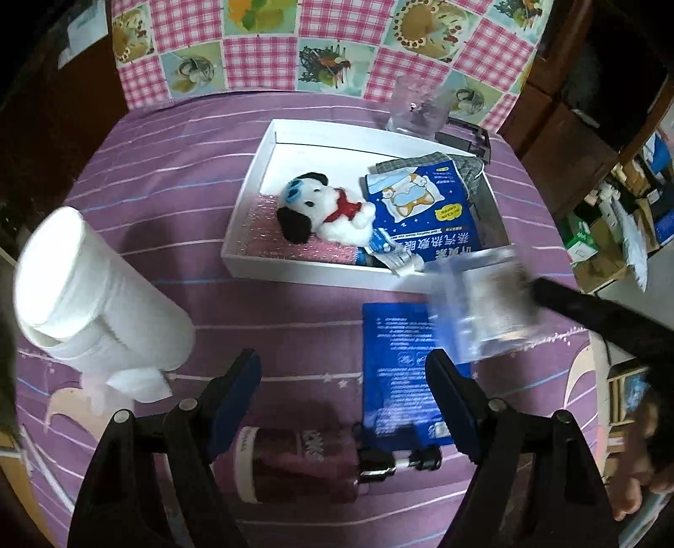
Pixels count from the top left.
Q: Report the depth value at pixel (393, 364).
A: 198 millimetres.
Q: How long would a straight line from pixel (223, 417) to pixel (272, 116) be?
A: 396 millimetres.
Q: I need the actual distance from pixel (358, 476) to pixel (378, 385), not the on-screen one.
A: 79 millimetres.
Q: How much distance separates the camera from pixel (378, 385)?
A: 189 millimetres.
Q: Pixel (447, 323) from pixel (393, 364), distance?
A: 57 millimetres.
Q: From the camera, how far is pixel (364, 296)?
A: 222 millimetres.
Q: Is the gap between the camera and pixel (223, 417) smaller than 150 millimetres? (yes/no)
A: Yes.
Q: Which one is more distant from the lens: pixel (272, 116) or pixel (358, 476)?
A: Pixel (272, 116).
